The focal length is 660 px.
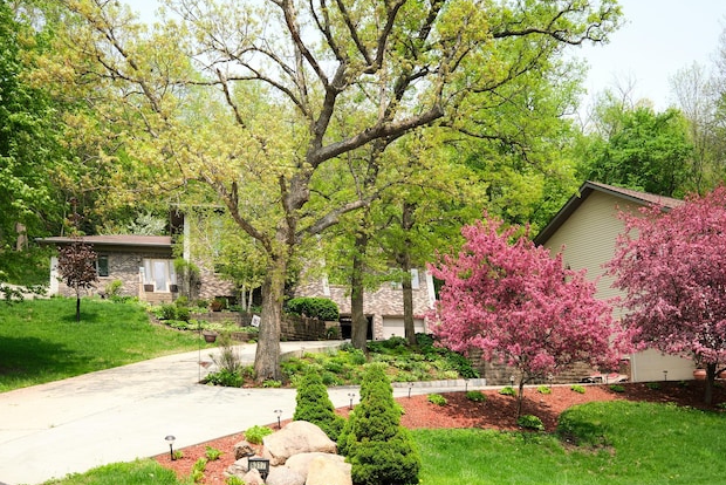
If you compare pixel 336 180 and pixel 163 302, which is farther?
pixel 163 302

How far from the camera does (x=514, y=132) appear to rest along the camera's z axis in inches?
906

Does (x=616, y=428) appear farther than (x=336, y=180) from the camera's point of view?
No

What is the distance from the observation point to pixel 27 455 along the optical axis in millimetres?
9173

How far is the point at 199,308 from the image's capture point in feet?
101

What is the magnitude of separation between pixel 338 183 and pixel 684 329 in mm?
11352

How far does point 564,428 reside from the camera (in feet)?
45.5

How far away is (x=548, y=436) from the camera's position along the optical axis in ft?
43.4

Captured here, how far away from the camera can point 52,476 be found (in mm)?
8068

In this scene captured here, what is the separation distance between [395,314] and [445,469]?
2484cm

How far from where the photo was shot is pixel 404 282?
24.1 metres

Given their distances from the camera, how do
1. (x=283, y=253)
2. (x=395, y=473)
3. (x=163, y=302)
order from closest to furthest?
(x=395, y=473) → (x=283, y=253) → (x=163, y=302)

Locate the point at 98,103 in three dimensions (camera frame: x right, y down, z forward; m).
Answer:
(-6.67, -3.51, 16.66)

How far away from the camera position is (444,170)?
18451 millimetres

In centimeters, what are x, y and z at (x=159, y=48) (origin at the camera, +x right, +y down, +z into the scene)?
(-469, -448, 1523)

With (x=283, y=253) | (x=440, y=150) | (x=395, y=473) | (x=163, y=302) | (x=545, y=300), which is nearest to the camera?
(x=395, y=473)

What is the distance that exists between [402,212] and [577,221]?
6.83 m

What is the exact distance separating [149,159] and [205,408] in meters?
5.09

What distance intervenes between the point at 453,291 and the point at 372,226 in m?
6.53

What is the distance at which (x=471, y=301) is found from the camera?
14082 millimetres

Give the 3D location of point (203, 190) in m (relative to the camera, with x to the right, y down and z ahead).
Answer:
(-4.24, -1.38, 17.46)

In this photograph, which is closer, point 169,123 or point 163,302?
point 169,123

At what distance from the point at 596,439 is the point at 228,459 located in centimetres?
803
